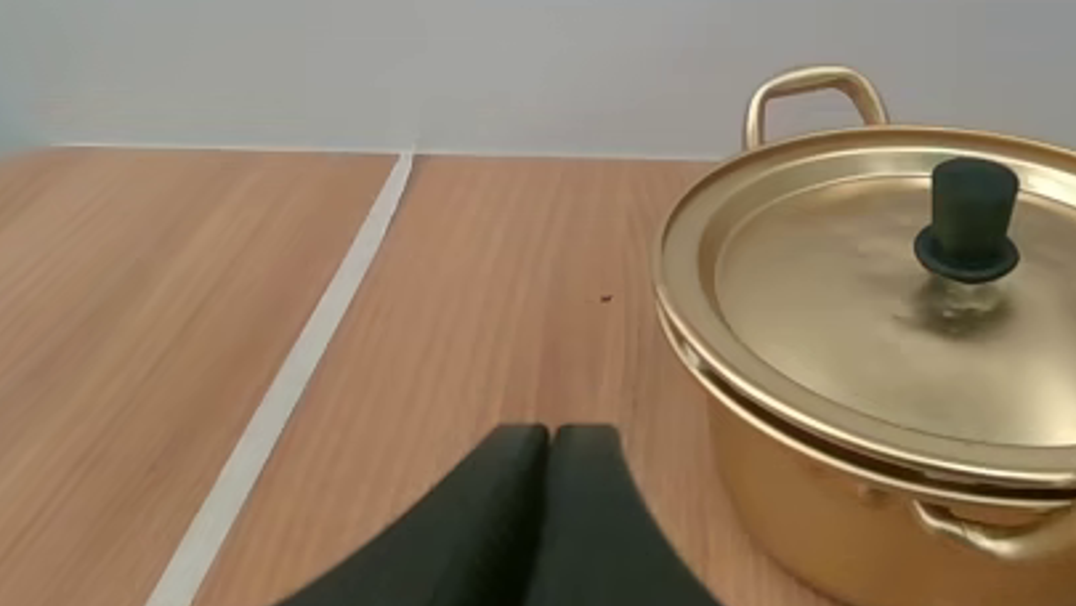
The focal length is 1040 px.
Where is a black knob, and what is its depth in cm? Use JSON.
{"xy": [973, 190], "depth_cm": 26.7}
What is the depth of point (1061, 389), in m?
0.242
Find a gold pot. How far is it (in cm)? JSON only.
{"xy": [973, 400], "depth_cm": 23.9}
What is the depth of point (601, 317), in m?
0.388
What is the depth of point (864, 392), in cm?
24.3
